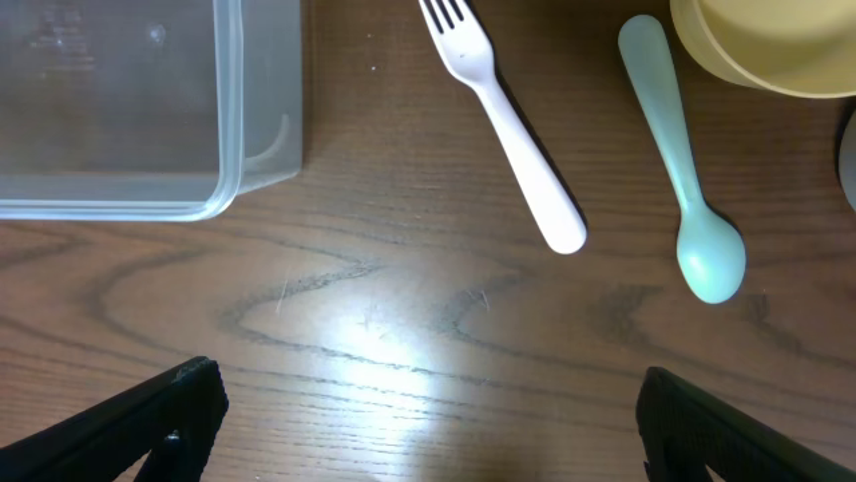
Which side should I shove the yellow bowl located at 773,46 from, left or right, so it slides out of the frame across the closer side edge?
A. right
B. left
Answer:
B
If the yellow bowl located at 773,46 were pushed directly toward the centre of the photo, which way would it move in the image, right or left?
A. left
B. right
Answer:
A
